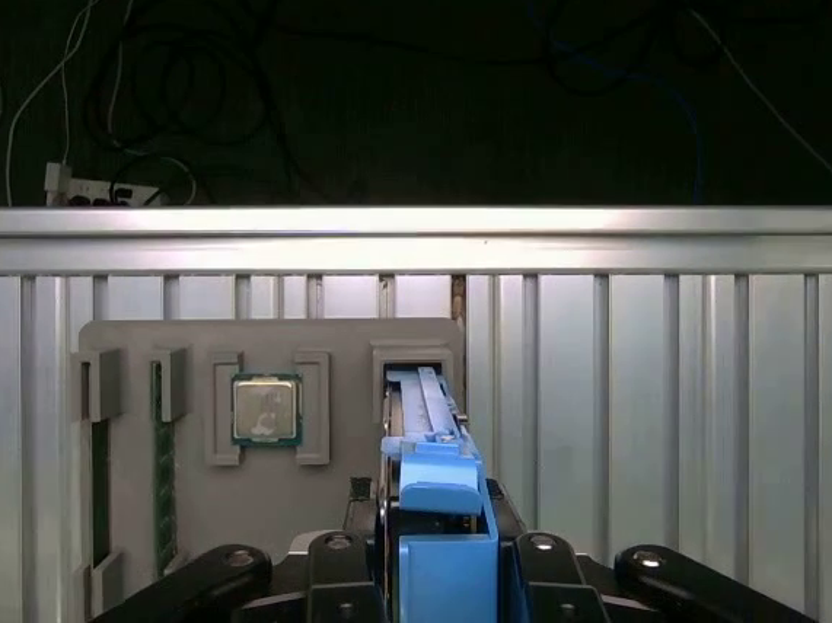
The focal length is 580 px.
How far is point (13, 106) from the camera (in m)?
1.156
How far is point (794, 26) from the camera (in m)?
1.161
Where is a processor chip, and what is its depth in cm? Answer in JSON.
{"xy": [265, 401], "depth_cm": 29.9}
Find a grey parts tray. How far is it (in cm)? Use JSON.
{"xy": [175, 491], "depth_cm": 31.0}
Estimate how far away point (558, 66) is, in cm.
115.4
